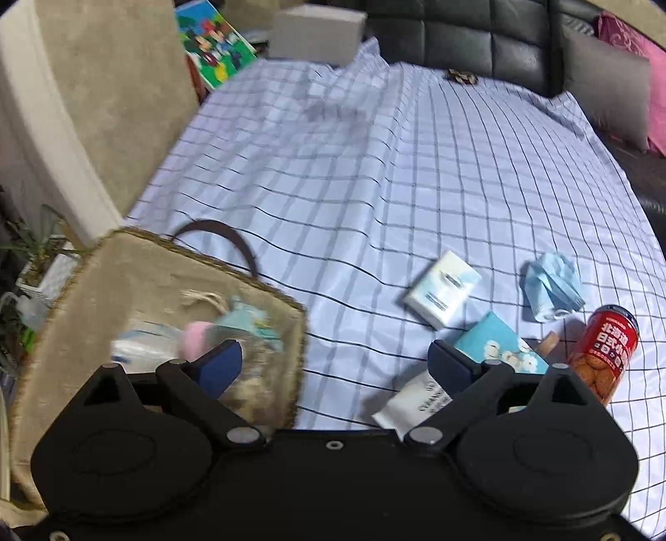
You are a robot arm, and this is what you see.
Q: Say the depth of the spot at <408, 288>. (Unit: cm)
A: The camera is 33.2cm from the spot at <408, 288>.
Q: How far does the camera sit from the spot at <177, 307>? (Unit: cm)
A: Depth: 24.7cm.
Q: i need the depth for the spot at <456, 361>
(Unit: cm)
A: It's roughly 10.5cm from the lens.
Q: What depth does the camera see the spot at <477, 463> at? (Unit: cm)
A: It's about 4.6cm away.
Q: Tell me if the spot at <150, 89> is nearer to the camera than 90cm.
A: Yep
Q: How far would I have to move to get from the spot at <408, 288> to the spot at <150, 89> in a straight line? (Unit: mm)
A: It's about 573mm.
